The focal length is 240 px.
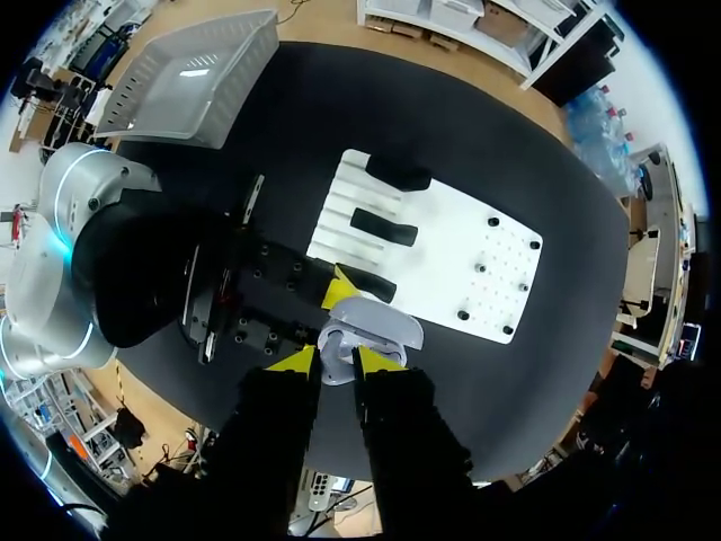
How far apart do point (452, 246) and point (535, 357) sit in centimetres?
24.7

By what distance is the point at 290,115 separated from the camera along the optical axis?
263mm

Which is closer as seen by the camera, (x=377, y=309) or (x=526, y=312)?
(x=377, y=309)

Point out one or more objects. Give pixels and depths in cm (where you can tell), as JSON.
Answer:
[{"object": "small pale earbud", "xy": [335, 358]}, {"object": "white board", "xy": [451, 254], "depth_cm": 25.9}, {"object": "open case", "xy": [377, 327], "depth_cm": 11.1}]

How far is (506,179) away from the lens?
25.6cm

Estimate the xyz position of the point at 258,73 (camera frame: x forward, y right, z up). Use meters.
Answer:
(0.254, -0.131, 0.283)

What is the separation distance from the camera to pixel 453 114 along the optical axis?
0.26 meters

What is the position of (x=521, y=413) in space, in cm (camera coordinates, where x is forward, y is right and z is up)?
(27.2, 31.1, -26.7)

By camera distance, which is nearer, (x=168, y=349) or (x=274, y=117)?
(x=274, y=117)

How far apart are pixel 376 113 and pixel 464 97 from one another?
0.467 feet

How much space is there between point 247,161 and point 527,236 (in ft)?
1.26

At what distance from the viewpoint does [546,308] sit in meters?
0.26

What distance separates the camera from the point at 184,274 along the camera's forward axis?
11.7 cm

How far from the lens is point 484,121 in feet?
0.83

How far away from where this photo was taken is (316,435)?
287 mm

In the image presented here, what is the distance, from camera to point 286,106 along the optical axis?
26.3cm

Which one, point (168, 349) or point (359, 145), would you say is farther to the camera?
point (168, 349)

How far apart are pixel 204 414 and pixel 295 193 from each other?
0.39m
